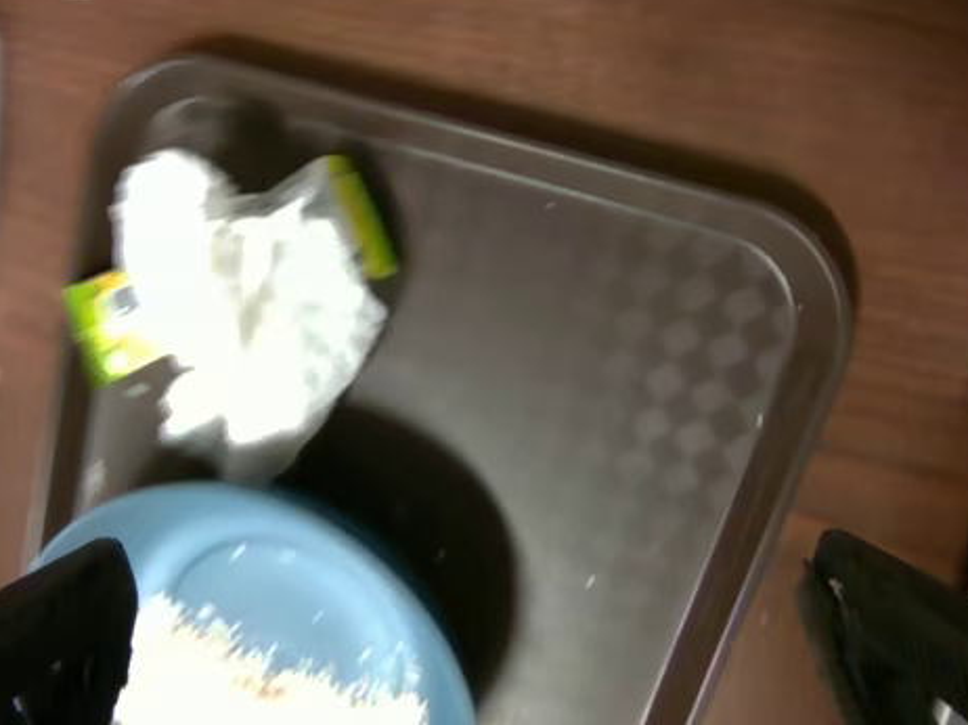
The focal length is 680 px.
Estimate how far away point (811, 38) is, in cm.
23.4
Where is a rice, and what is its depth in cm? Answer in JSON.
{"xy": [204, 682], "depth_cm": 31.7}
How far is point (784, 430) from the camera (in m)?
0.253
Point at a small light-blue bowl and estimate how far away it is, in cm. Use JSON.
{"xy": [233, 550], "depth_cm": 30.4}
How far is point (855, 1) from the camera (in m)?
0.229
